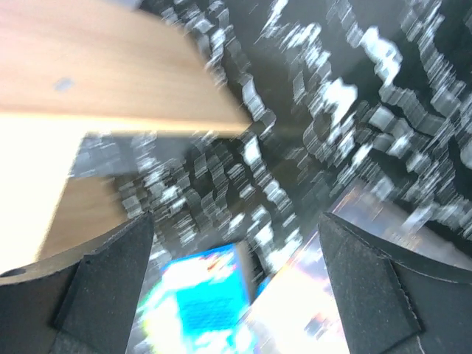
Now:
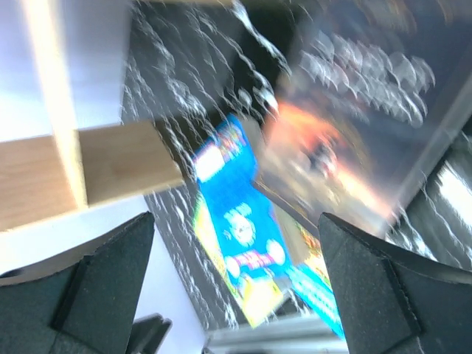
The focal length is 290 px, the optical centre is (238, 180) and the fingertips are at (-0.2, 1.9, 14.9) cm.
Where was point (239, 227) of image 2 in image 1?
[215, 346]
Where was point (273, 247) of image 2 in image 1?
out of view
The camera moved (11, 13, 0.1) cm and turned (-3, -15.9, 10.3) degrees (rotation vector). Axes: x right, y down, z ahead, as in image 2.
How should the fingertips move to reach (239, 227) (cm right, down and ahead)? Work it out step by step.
Match in image 1: (215, 346)
Lens distortion: small
With the camera's turn undone = (215, 346) rotated by (3, 15.9, -10.3) degrees = (325, 325)
Disparity in y = 325 − 227 = 98 px
Pixels from centre = 325 − 180 = 145 px
Depth = (focal length × move down − pixels from centre × move ahead) ÷ disparity = (290 × 13 − 145 × 0.1) ÷ 98 = (3770 − 14.5) ÷ 98 = 3755.5 ÷ 98 = 38.3 cm
Right of the camera = (x − centre x) × depth ÷ focal length = (239 − 238) × 38.3 ÷ 290 = 0.1 cm
Down from the camera = (y − centre y) × depth ÷ focal length = (227 − 180) × 38.3 ÷ 290 = 6.2 cm
Offset = (right, down, depth) − fingertips = (0.1, 6.2, 38.3) − (-0.2, 1.9, 14.9) = (0.3, 4.3, 23.4) cm
Is that point where the fingertips would close? no
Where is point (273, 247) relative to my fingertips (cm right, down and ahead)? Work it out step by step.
Match in image 1: out of view, so can't triangulate
Estimated depth ≈ 33.1 cm
Right of the camera = (x − centre x) × depth ÷ focal length = (273 − 238) × 33.1 ÷ 290 = 4.0 cm
Down from the camera = (y − centre y) × depth ÷ focal length = (247 − 180) × 33.1 ÷ 290 = 7.6 cm
Offset = (right, down, depth) − fingertips = (4.0, 7.6, 33.1) − (-0.2, 1.9, 14.9) = (4.2, 5.7, 18.2) cm
Is that point where the fingertips would close? no
